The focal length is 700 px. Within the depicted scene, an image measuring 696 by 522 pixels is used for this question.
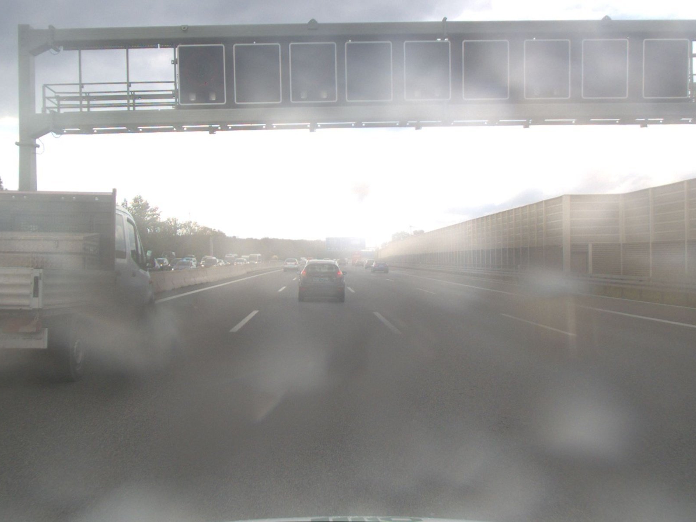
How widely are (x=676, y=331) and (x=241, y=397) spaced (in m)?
11.7

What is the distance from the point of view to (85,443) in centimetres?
568

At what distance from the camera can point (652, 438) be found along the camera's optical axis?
617cm

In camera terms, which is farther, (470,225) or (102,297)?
(470,225)

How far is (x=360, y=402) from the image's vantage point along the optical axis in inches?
296

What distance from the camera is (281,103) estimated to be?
2213 centimetres

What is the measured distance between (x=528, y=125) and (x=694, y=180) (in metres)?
17.8

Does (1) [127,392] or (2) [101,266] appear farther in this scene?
(2) [101,266]

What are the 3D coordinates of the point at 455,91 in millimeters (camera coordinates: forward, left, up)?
(22288, -3387, 5119)

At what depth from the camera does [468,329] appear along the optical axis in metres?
15.5

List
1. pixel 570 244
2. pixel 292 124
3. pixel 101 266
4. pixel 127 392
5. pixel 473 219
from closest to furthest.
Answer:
pixel 127 392 < pixel 101 266 < pixel 292 124 < pixel 570 244 < pixel 473 219

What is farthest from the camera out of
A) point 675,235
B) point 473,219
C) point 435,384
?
point 473,219

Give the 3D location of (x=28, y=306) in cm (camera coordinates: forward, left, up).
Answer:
(683, 315, -43)

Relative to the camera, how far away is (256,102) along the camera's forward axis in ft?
72.4

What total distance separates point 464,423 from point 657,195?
3884 centimetres

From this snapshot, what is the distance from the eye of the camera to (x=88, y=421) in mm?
6420

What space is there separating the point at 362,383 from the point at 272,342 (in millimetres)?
4169

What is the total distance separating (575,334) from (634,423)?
836cm

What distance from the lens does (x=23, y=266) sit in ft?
24.0

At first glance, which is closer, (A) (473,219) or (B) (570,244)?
(B) (570,244)

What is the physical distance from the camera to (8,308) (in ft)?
20.7

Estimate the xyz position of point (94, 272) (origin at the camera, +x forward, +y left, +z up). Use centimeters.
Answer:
(901, 328, -14)

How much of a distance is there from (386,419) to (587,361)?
5.35 meters
